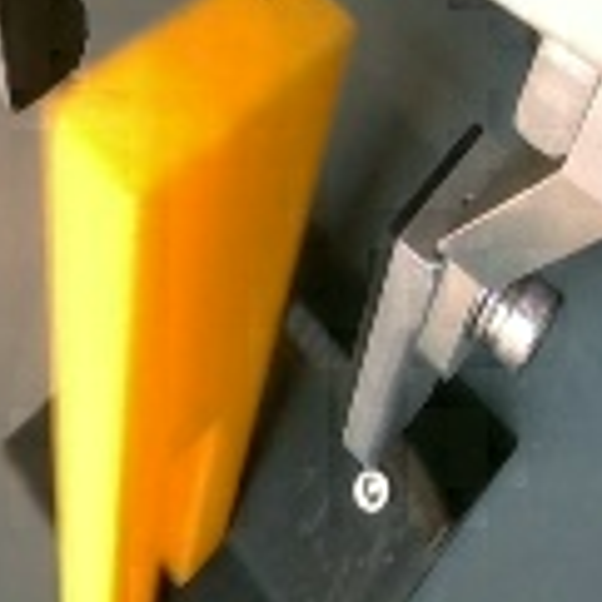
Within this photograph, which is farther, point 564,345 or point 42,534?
point 42,534

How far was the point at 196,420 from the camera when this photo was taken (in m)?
0.171

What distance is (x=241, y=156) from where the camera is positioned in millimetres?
126

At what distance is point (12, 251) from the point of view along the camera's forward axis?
290mm

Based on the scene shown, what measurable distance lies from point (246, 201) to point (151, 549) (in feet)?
0.290

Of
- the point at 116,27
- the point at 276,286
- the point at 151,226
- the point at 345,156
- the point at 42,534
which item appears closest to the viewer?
the point at 151,226

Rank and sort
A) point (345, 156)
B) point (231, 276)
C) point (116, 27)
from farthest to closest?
point (116, 27), point (345, 156), point (231, 276)

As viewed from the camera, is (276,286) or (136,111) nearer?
(136,111)

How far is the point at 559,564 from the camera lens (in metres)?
0.218

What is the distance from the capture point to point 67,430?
0.514ft

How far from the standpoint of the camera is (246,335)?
0.556 ft

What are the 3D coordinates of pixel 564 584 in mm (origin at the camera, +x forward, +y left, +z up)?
(218, -69, -57)

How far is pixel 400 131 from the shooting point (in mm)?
231

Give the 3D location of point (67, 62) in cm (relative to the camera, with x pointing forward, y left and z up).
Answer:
(16.1, 4.9, 3.8)

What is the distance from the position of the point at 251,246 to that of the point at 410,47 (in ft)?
0.335

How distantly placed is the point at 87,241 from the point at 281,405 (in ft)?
0.421

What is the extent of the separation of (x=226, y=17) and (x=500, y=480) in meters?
0.134

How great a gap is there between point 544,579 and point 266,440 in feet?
0.270

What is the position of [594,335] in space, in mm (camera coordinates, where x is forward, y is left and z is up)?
(214, -73, -7)

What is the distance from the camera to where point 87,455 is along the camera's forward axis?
15.5cm

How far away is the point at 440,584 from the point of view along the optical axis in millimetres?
230

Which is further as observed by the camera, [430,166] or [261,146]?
[430,166]
